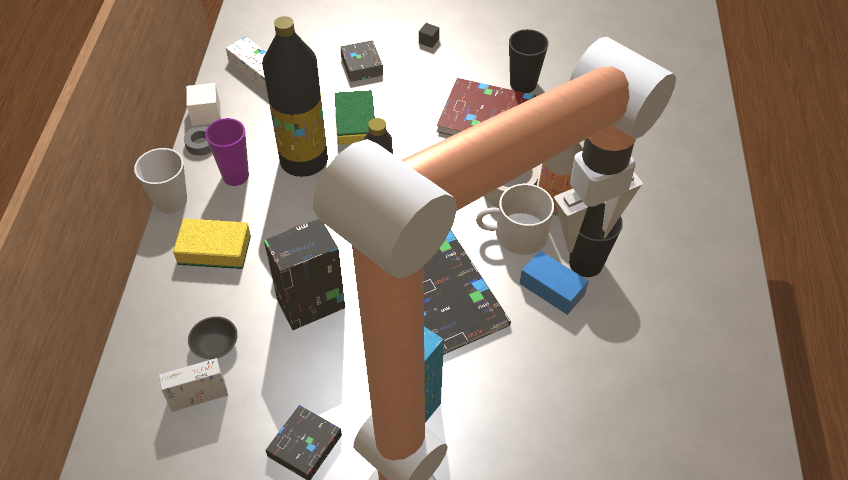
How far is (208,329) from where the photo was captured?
1405 mm

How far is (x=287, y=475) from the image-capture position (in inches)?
49.99

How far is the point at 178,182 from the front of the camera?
4.934ft

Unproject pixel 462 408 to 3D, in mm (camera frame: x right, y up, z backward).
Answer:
(57, -251, -1335)

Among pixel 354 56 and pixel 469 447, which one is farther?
pixel 354 56

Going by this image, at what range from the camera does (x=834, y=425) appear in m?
2.168

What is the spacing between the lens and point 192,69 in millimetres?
2164

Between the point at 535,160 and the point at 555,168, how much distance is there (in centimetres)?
65.9

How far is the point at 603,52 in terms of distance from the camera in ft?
3.108

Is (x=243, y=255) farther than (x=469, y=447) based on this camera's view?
Yes

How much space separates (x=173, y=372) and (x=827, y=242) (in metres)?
1.930

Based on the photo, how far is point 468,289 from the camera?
1448 mm

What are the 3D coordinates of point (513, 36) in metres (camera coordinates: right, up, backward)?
(0.169, 0.384, -1.691)

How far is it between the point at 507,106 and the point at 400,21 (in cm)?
33.9

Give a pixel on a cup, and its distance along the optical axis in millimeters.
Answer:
(593, 250), 1408 millimeters

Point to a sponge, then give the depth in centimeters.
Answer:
(353,115), 166.2 centimeters

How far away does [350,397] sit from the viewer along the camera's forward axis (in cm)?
134.5

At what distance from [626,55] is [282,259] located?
591 mm

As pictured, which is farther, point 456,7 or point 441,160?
point 456,7
